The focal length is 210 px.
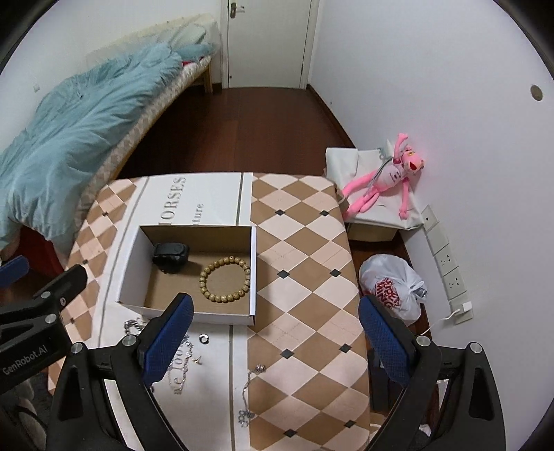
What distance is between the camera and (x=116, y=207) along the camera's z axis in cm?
36.9

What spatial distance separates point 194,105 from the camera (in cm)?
161.4

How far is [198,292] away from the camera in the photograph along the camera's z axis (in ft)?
0.961

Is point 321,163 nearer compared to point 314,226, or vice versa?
point 314,226

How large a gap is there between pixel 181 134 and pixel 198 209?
1.275 metres

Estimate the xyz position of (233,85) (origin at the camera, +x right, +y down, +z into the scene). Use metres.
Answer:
(-0.459, -1.641, 1.883)

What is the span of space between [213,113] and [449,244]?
1.802 metres

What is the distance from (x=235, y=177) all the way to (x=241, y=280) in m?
0.228

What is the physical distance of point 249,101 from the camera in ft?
5.494

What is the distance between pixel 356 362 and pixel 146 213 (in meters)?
0.448

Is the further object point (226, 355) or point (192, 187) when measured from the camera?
point (192, 187)

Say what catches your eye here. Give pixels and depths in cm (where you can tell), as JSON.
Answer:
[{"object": "pink plush toy", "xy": [384, 180], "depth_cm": 74.2}, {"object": "plastic bag", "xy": [391, 288], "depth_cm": 58.5}, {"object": "small ring", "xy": [203, 338]}, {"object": "necklace", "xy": [246, 414]}, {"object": "black wristband", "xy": [170, 257], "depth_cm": 27.3}, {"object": "wooden bead bracelet", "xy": [224, 279]}]

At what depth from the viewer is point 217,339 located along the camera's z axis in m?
0.260

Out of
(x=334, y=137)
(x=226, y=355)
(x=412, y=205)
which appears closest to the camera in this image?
(x=226, y=355)

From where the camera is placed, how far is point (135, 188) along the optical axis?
400 millimetres

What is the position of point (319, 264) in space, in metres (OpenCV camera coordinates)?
(0.070, 0.045, 0.334)

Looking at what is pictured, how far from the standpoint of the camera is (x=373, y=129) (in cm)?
95.0

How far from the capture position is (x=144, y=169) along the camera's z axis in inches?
42.64
